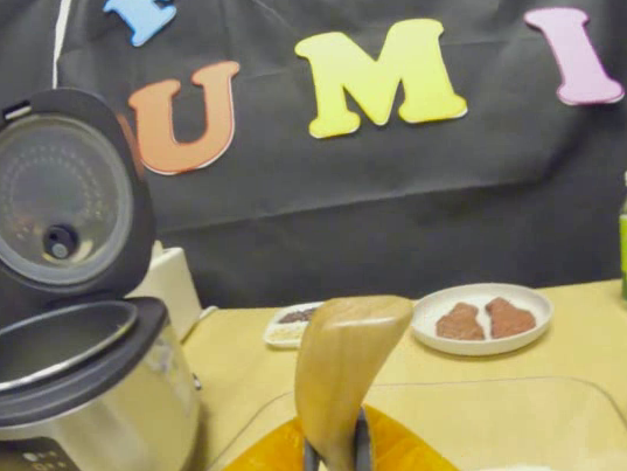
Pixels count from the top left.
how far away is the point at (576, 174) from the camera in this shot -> 63.7cm
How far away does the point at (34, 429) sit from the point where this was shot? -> 14.2cm
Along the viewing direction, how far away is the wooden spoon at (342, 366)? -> 9.7cm
